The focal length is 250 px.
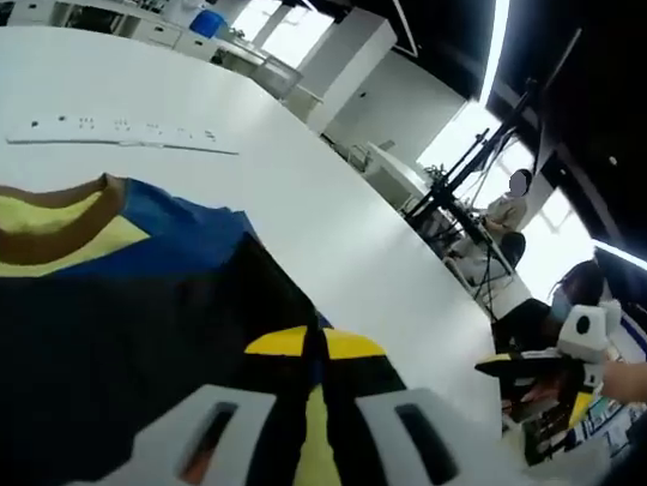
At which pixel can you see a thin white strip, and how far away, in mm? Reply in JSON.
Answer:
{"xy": [121, 137], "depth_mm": 171}

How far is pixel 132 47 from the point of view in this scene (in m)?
0.337

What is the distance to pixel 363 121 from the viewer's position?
4.541 meters

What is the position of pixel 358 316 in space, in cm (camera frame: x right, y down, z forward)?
(3.4, 7.0, 23.3)

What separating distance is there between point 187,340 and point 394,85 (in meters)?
5.319

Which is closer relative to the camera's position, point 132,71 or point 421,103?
point 132,71

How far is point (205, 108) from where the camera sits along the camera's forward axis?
1.128 feet

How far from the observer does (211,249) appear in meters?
0.165

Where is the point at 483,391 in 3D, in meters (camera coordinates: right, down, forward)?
(0.247, 0.234, 0.281)

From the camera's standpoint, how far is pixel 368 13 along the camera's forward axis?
292.3cm

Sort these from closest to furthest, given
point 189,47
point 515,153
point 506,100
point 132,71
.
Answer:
point 132,71, point 189,47, point 506,100, point 515,153

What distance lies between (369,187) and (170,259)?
57.9 cm

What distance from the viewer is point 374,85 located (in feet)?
14.108

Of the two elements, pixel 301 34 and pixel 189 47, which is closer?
pixel 189 47

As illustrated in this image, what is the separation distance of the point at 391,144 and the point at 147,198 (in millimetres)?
3290

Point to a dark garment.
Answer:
(97,337)

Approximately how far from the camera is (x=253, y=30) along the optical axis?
4380mm

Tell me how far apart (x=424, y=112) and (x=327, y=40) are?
224.1 centimetres

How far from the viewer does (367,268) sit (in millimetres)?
314
